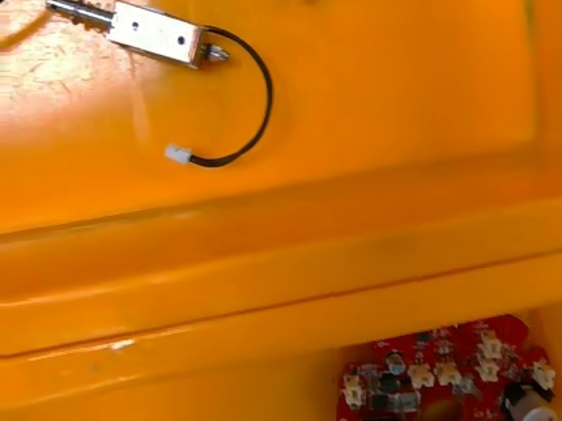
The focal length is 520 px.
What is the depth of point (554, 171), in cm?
17.2
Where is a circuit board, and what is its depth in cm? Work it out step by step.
Location: (469, 374)
Edge pixels: (337, 398), (554, 375)
Apparent size = sqrt((554 - 337)^2 + (398 - 375)^2) = 218 px
Actual size: about 8.9 cm
Depth = focal length * actual size / apparent size = 520 * 8.9 / 218 = 21.2 cm
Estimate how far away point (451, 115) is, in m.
0.201
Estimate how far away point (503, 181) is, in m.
0.169
